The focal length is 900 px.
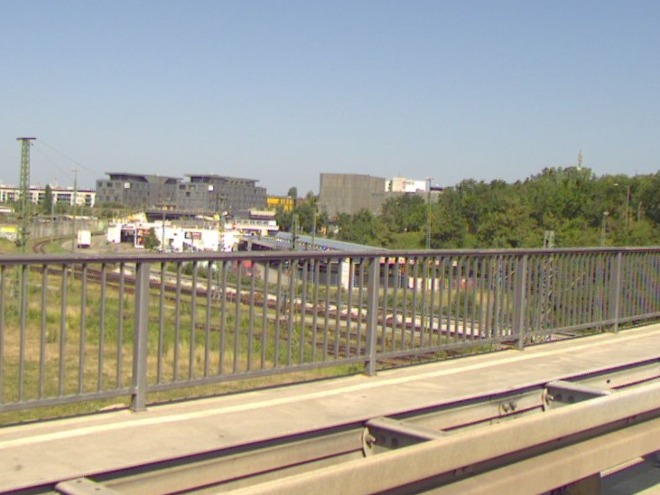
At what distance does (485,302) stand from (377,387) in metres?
42.1

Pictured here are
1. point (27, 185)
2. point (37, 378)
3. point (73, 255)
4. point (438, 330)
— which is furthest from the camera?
point (27, 185)

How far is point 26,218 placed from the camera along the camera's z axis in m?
68.4

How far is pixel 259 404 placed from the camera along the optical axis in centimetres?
4355

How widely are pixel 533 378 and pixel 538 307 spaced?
1945mm

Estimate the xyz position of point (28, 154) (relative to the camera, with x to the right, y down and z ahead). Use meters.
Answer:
(-23.75, -7.06, 68.19)

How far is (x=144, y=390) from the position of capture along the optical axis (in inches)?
1789

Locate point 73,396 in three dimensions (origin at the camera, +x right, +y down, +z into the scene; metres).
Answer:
(-12.63, 7.06, 43.03)

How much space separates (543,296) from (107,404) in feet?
113

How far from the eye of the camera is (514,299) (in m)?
9.11

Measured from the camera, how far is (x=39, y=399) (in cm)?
4162

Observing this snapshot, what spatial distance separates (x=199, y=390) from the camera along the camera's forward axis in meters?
46.1

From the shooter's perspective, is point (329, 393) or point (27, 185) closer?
point (329, 393)

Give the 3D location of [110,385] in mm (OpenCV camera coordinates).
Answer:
(-11531, 6964, 46226)

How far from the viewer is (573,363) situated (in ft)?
28.1

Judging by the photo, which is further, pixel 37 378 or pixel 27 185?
pixel 27 185

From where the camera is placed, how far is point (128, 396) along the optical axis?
43935 millimetres

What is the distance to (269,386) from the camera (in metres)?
47.9

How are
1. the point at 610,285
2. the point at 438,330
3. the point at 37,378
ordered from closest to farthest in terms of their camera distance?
the point at 438,330 → the point at 610,285 → the point at 37,378

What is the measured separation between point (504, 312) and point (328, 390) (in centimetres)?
4023

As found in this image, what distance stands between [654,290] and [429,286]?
5.02 m

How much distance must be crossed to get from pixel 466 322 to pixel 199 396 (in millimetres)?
37687

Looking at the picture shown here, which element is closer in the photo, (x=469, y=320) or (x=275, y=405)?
(x=469, y=320)
